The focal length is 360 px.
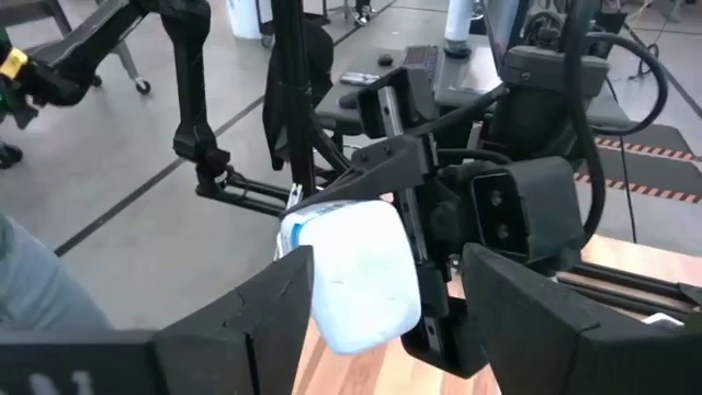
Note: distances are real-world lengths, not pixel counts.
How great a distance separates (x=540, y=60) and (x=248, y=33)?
4527mm

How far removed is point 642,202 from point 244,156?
2.601 metres

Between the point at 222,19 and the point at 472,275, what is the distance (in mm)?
5736

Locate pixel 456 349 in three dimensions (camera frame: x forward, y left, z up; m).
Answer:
(0.205, -0.059, -0.087)

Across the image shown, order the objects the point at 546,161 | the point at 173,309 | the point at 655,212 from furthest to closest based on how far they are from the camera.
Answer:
the point at 655,212 > the point at 173,309 > the point at 546,161

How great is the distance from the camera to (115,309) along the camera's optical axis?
1.607 meters

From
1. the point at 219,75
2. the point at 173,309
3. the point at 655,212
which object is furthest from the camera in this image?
the point at 219,75

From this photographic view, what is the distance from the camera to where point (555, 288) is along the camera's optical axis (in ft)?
0.246

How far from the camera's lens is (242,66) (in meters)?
3.711

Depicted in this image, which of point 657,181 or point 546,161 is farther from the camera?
point 657,181

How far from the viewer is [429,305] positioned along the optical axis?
202 millimetres

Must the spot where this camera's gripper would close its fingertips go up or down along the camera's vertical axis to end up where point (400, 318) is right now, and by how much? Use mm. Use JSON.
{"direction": "down", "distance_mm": 30}

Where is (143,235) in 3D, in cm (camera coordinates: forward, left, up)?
(196.0, 117.0, -20.3)

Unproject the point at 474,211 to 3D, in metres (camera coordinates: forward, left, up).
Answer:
(0.197, -0.067, -0.007)

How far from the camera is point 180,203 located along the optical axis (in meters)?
2.172

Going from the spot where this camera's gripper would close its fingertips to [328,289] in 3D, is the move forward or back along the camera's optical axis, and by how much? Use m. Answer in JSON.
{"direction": "forward", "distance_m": 0.027}

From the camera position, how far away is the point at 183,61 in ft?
2.054

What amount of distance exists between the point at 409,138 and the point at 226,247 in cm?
187.2

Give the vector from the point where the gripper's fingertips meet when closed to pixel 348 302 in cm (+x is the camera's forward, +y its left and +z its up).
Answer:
(2.9, 1.3, -2.2)

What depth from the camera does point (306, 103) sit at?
57.4cm

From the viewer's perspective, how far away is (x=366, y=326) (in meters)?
0.141

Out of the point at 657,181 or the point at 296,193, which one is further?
the point at 657,181

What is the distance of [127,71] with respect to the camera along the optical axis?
3.329 m

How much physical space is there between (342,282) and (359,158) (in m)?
0.104

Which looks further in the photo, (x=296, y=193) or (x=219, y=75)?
(x=219, y=75)

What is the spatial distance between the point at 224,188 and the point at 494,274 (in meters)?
0.809

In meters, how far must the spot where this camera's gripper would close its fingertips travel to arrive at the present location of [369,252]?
0.033
